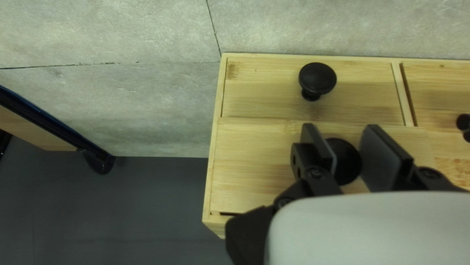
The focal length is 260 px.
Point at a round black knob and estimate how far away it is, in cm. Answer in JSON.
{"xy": [345, 160], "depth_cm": 16.2}
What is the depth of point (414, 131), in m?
0.191
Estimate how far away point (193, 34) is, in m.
0.245
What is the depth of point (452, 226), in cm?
7.0
